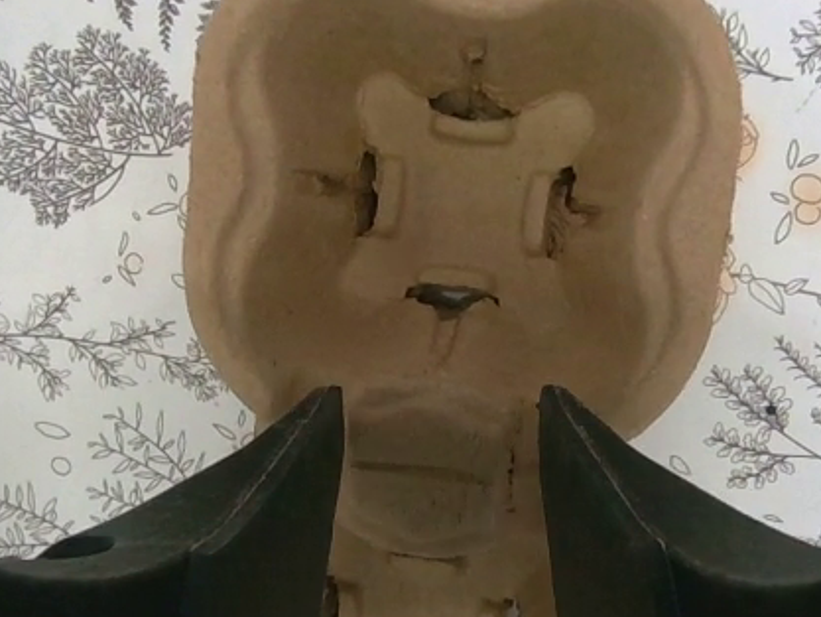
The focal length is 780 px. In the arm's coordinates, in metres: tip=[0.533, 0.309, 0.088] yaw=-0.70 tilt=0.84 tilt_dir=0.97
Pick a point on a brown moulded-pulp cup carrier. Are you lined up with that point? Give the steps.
Brown moulded-pulp cup carrier: pixel (459, 196)
Going straight down, the gripper lands at: (439, 406)
Offset right in the image ≈ 0.000 m
Offset up in the image ≈ 0.044 m
Image right, in the arm's axes = (cos(yaw), sin(yaw)) = (cos(-0.70), sin(-0.70)) = (0.765, -0.644)
Image up, in the arm's axes = (-sin(yaw), cos(yaw)) = (0.644, 0.765)
Move = offset right × image right + offset up × image up = 0.000 × (0.765, -0.644) + 0.044 × (0.644, 0.765) = (0.028, 0.034) m
New position = tip + move = (0.533, 0.309) + (0.028, 0.034) = (0.561, 0.343) m
Length of the move = √(0.028² + 0.034²) = 0.044 m
Lined up (within 0.02 m)? 0.044 ≥ 0.02, so no
